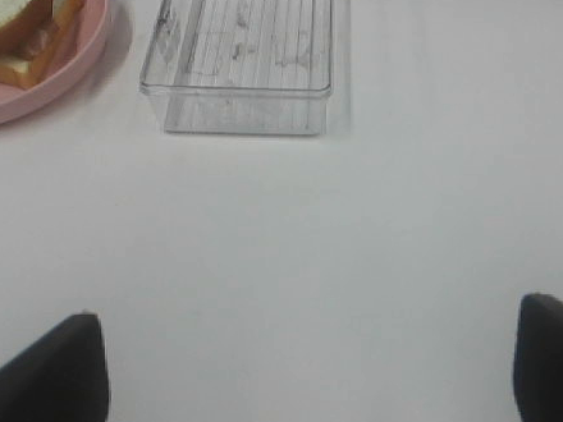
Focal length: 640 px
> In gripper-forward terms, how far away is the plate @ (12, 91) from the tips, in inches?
15.3 in ahead.
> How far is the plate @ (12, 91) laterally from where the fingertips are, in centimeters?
About 21.2 cm to the left.
